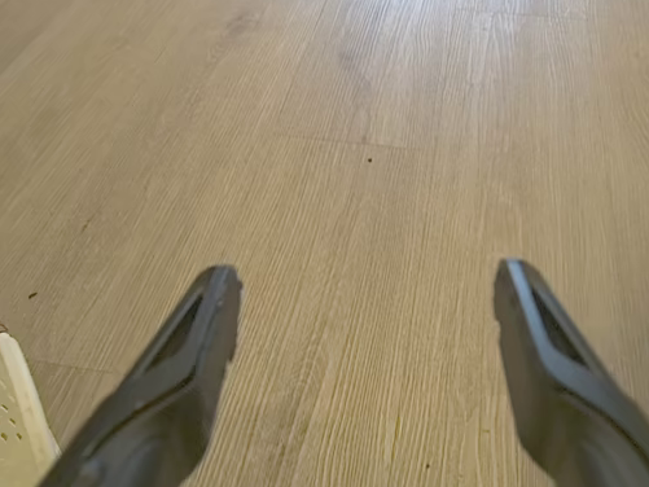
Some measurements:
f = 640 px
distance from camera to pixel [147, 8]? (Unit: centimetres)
90.5 centimetres or so.
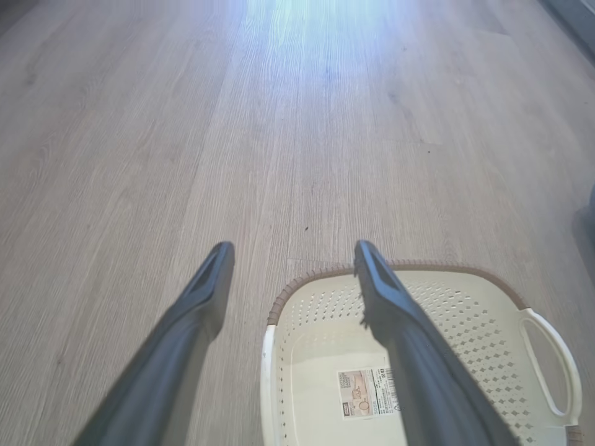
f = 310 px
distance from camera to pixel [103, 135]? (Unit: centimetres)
60.5 centimetres or so.
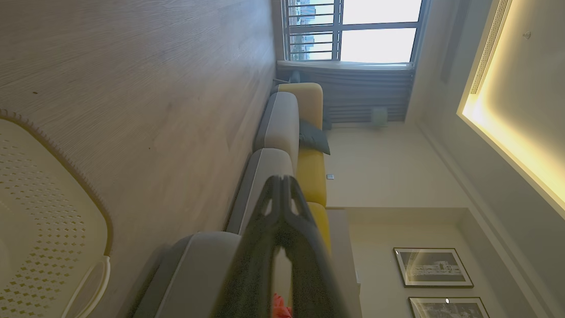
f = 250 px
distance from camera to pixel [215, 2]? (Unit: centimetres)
130.9 centimetres or so.
